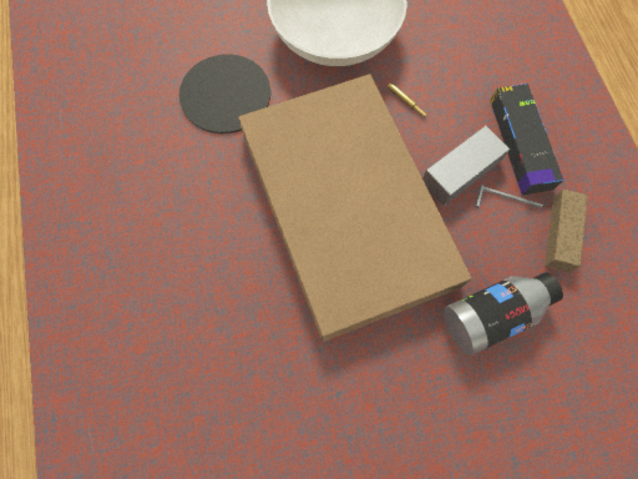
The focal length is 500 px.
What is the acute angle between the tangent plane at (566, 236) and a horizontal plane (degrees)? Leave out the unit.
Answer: 0
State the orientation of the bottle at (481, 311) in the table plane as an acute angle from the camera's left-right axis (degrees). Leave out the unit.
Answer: 24
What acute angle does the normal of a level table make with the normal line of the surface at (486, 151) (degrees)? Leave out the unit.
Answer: 0
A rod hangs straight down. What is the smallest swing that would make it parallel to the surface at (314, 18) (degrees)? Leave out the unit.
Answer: 86
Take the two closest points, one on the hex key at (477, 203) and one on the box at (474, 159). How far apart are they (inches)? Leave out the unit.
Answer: 0.3
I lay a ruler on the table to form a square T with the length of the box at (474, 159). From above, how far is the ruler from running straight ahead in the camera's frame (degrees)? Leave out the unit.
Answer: 38
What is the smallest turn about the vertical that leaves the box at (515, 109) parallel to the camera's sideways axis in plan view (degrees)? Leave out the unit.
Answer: 80
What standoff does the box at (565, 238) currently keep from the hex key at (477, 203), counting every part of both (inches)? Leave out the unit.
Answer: 0.4
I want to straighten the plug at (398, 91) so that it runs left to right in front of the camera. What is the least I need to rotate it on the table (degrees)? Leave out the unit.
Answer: 46
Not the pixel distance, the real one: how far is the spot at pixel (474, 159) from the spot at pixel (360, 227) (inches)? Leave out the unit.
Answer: 5.7
